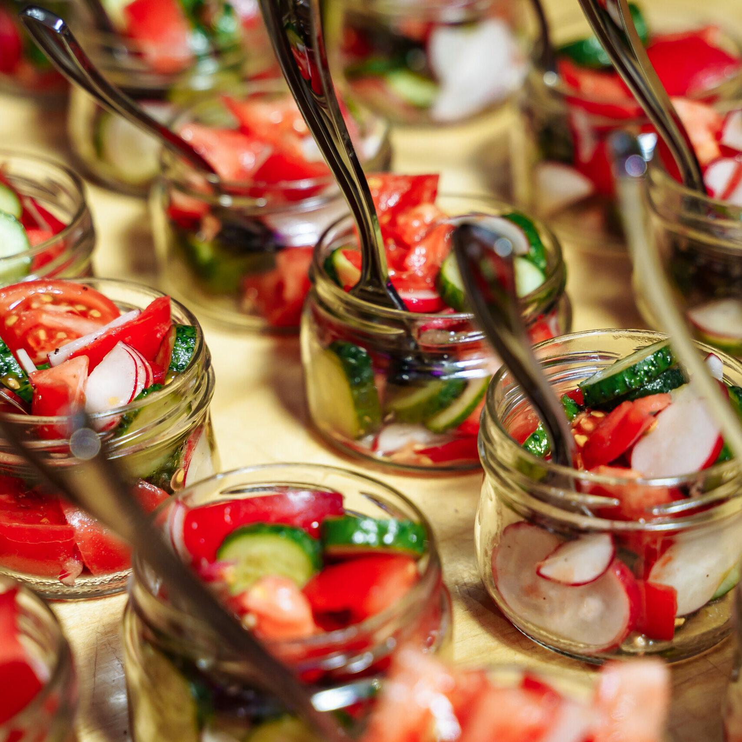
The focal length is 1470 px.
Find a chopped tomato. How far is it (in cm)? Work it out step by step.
Pixel: (257, 510)
Edges: (182, 534), (341, 497)
Span in the image = sqrt((341 - 182)^2 + (534 - 497)^2) = 163 px
Actual span ≈ 4.1 cm
Depth = focal length * actual span / span in the image = 1470 * 4.1 / 163 = 37.0 cm
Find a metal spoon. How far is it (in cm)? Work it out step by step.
Pixel: (506, 319)
Edges: (464, 217), (568, 466)
Span in the image = sqrt((568 - 464)^2 + (466 - 217)^2) = 270 px
Actual span ≈ 6.3 cm
Depth = focal length * actual span / span in the image = 1470 * 6.3 / 270 = 34.3 cm
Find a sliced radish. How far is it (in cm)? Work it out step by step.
Pixel: (559, 601)
Edges: (494, 552), (630, 630)
Span in the image = sqrt((630 - 494)^2 + (630 - 552)^2) = 157 px
Actual span ≈ 4.1 cm
Depth = focal length * actual span / span in the image = 1470 * 4.1 / 157 = 38.4 cm
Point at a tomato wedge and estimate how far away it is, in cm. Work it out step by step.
Pixel: (133, 334)
Edges: (70, 358), (169, 315)
Span in the image = sqrt((169 - 70)^2 + (358 - 315)^2) = 108 px
Actual span ≈ 3.2 cm
Depth = focal length * actual span / span in the image = 1470 * 3.2 / 108 = 43.6 cm
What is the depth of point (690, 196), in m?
0.48
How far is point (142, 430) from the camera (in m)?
0.40
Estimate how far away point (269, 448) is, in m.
0.48
